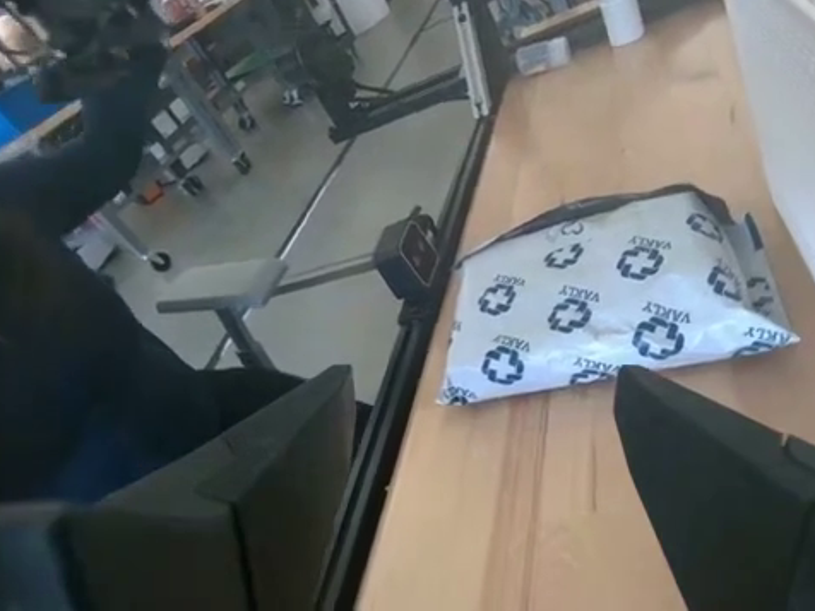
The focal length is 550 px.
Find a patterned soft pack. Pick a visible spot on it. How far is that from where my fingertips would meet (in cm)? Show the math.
Where the fingertips would meet: pixel (492, 394), depth ≈ 10.9 cm
Patterned soft pack: pixel (627, 283), depth ≈ 29.6 cm
Forward = object depth - fingertip depth = 29.6 - 10.9 = 18.7 cm
Right of the fingertips ≈ 9.1 cm
Down from the fingertips ≈ -2.8 cm
Distance = √(forward² + right² + down²) = √(18.7² + 9.1² + (-2.8)²) = 21.0 cm
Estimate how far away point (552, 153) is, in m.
0.54
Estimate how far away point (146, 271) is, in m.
3.25
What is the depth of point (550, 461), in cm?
28.8
